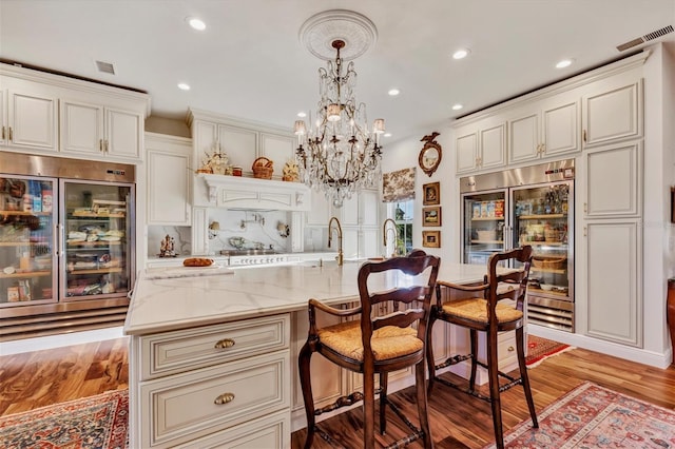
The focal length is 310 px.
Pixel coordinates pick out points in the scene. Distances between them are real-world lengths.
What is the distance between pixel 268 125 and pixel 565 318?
15.0ft

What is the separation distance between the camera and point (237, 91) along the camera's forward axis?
3.59m

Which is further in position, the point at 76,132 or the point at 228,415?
the point at 76,132

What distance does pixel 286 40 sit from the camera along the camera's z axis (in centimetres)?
260

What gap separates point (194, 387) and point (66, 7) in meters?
2.78

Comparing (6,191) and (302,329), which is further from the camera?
(6,191)

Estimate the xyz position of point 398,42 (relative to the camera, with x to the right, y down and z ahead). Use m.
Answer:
(0.51, -1.54, 2.63)

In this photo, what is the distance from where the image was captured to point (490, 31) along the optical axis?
2494 mm

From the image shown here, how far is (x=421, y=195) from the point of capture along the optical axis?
202 inches

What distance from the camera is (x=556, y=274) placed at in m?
3.58

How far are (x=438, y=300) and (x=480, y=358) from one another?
925 millimetres

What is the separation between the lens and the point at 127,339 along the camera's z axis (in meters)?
3.58

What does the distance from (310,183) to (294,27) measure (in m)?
1.25

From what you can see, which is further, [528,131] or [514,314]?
[528,131]

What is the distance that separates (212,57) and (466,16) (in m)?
2.20

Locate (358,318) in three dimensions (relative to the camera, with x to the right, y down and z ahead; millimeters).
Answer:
(129, 591, 1939)

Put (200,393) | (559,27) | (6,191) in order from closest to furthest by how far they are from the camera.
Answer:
1. (200,393)
2. (559,27)
3. (6,191)

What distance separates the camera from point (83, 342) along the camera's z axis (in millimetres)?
3379

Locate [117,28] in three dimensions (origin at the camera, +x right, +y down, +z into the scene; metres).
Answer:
(-1.74, -1.55, 2.45)

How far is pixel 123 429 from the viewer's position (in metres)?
1.93

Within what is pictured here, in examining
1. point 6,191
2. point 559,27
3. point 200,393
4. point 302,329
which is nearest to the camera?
point 200,393

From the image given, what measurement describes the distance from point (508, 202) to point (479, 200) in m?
0.50

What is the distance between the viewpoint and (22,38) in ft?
8.55
